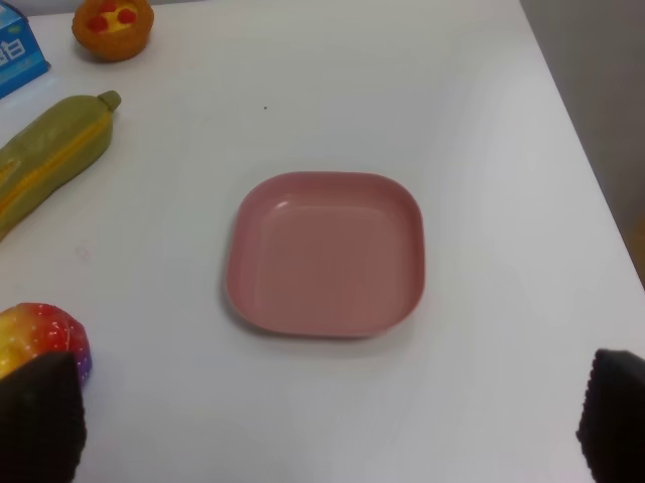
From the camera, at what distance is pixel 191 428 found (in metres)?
0.352

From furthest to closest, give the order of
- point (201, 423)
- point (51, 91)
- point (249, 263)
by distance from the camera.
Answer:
point (51, 91) → point (249, 263) → point (201, 423)

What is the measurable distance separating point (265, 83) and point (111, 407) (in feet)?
1.015

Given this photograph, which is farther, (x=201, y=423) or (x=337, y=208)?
(x=337, y=208)

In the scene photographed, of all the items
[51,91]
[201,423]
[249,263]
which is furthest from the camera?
[51,91]

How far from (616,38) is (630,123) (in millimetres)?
180

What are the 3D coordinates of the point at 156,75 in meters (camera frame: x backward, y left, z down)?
(-0.553, 0.150, -0.149)

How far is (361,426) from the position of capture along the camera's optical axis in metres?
0.351

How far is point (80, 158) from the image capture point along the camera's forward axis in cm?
46.2

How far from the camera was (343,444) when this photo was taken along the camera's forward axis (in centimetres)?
34.5

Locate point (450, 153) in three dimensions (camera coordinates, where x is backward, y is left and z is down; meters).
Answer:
(-0.490, -0.101, -0.071)

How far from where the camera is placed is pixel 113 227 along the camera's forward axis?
444 mm

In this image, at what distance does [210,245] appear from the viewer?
43.4 centimetres

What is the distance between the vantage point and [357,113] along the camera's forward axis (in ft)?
1.705

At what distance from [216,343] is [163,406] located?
4.8cm

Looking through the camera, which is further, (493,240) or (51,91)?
(51,91)

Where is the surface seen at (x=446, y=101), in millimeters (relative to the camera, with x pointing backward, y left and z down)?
(-530, -105, -122)

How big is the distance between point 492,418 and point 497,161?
0.214m

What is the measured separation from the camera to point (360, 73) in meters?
0.553

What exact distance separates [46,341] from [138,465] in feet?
0.277

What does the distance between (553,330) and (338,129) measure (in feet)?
0.762

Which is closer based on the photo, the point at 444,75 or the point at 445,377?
the point at 445,377

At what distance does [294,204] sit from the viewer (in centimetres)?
45.6
